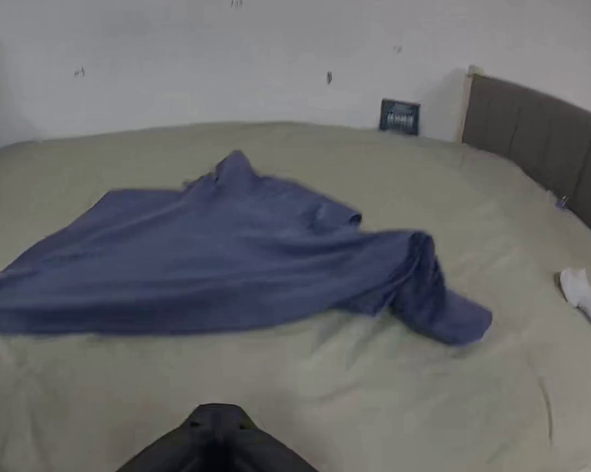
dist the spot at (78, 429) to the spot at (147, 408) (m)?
0.06 meters

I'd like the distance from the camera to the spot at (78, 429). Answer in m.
0.17 meters

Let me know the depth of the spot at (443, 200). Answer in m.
0.60 meters

